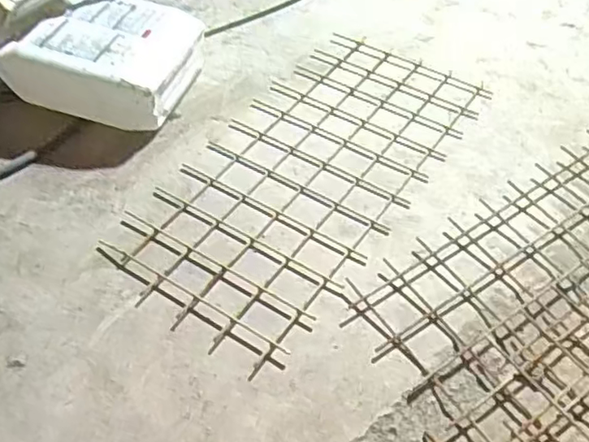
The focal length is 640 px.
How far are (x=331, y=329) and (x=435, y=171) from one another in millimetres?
295

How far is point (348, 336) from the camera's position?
0.711m

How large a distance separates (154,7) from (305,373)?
62.5cm

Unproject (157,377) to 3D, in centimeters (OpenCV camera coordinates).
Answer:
(-14.6, 16.7, 68.2)

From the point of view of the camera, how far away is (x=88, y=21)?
94.1 cm

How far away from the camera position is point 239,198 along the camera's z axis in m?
0.850

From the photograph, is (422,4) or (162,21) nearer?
(162,21)

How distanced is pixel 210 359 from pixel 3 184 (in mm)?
406

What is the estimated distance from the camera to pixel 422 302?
2.418 ft

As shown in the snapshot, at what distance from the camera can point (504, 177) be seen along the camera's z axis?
870mm

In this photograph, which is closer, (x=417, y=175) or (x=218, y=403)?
(x=218, y=403)

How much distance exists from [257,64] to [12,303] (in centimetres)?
53.5

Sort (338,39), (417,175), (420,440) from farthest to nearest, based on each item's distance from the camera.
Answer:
(338,39), (417,175), (420,440)

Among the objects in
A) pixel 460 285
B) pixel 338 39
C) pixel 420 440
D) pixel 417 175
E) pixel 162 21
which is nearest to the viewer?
pixel 420 440

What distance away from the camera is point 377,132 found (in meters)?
0.934

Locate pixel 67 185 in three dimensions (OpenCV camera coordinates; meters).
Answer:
(-0.309, -0.048, 0.869)

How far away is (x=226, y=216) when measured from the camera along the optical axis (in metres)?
0.829

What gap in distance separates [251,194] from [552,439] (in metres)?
0.459

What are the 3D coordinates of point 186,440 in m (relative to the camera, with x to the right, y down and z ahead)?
(-0.107, 0.218, 0.636)

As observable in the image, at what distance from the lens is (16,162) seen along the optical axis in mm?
897

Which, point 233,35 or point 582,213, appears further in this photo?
point 233,35

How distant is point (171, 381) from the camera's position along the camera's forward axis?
2.227 ft

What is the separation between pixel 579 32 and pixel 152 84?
73.1 centimetres
